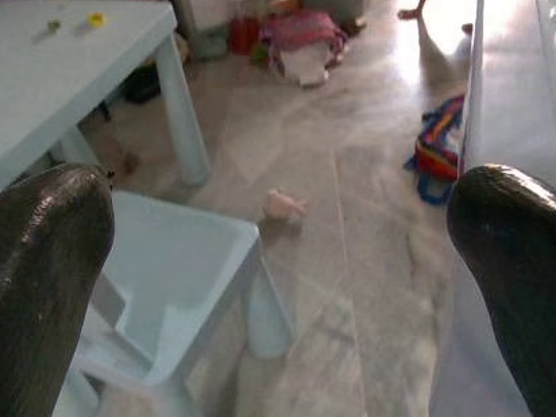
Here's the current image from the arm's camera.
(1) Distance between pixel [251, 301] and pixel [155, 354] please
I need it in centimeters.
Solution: 25.1 cm
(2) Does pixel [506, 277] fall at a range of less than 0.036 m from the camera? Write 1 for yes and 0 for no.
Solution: 0
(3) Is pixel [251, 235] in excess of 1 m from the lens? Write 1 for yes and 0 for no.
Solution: 0
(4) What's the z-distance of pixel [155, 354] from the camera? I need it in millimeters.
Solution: 678 mm
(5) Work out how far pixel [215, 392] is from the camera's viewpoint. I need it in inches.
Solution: 37.4 in
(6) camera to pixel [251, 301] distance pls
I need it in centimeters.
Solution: 90.4 cm
